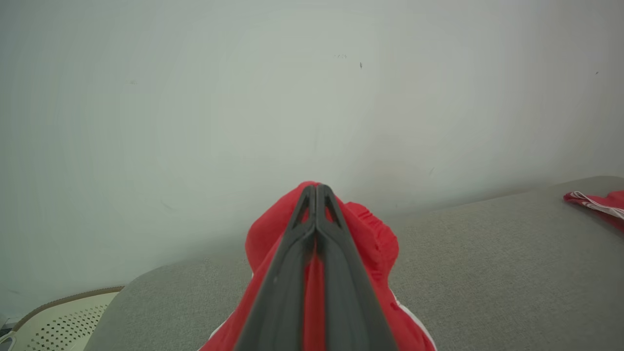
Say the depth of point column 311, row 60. Around 36.2 centimetres
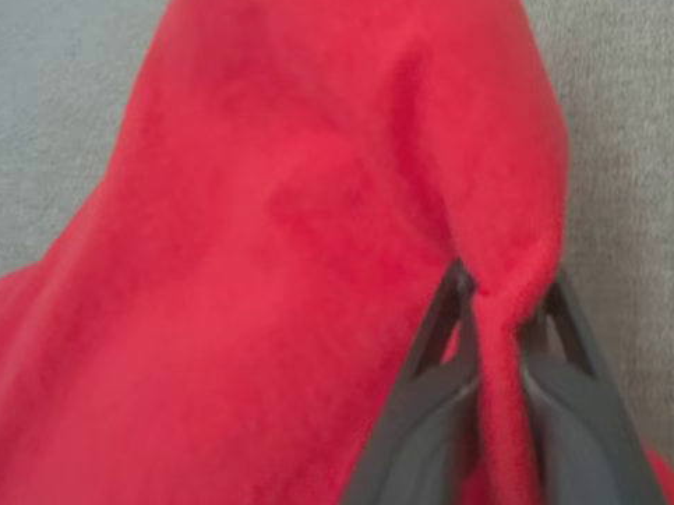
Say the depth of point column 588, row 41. Around 15.4 centimetres
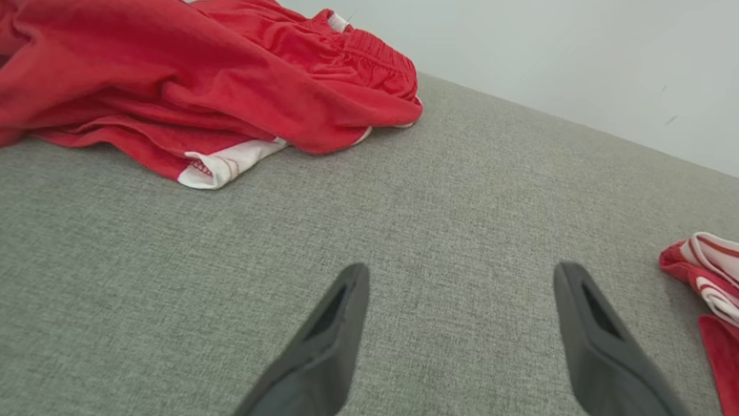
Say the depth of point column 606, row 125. Around 58.5 centimetres
